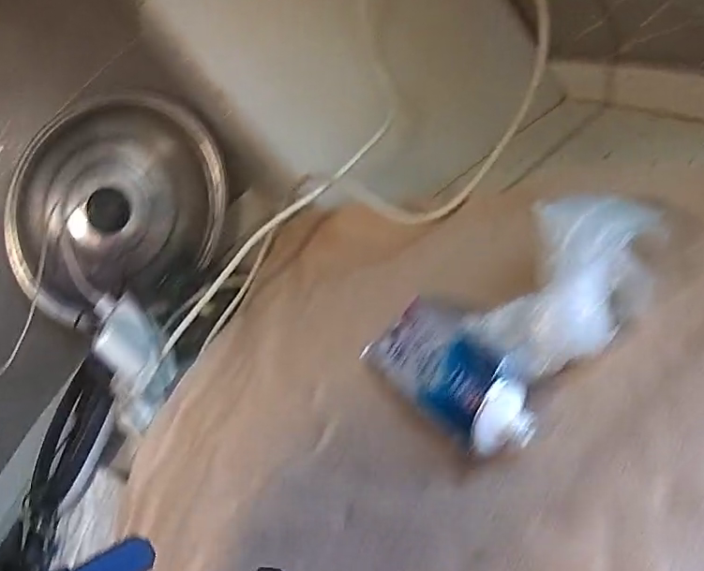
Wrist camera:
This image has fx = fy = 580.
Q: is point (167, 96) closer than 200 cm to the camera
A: Yes.
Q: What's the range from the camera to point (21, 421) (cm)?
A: 75.9 cm.
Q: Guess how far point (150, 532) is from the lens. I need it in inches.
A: 16.7 in.
